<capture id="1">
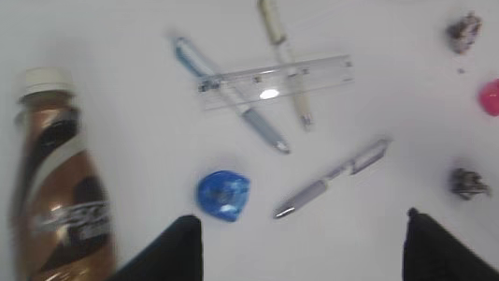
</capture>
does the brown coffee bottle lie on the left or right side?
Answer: left
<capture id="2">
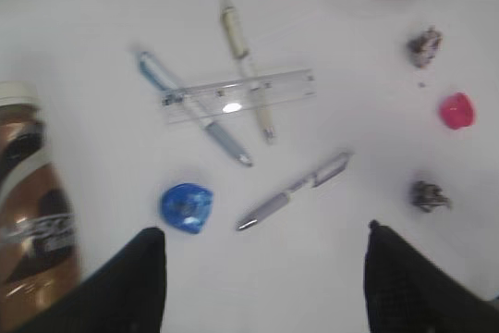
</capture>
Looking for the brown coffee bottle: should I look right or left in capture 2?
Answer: left
